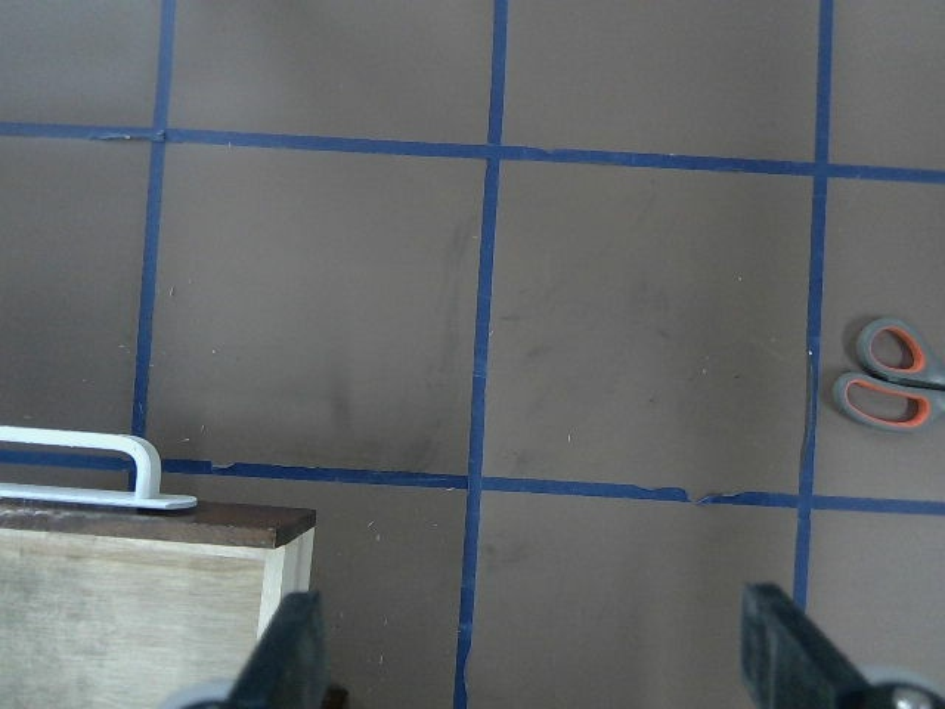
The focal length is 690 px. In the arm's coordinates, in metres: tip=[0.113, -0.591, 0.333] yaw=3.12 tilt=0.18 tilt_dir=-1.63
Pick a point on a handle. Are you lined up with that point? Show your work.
Handle: pixel (923, 372)
Going straight down, the gripper lands at: (494, 470)
Offset right in the image ≈ 0.305 m
Offset up in the image ≈ 0.065 m
Image right, in the arm's axes = (cos(yaw), sin(yaw)) = (cos(3.12), sin(3.12)) = (-1.000, 0.022)
Image up, in the arm's axes = (-sin(yaw), cos(yaw)) = (-0.022, -1.000)
Move = offset right · image right + offset up · image up = 0.305 · (-1.000, 0.022) + 0.065 · (-0.022, -1.000) = (-0.306, -0.058) m
New position = tip + move = (0.113, -0.591) + (-0.306, -0.058) = (-0.193, -0.649) m
Length of the move = √((-0.306)² + (-0.058)²) = 0.311 m
Lined up (within 0.02 m)? 0.311 ≥ 0.02, so no
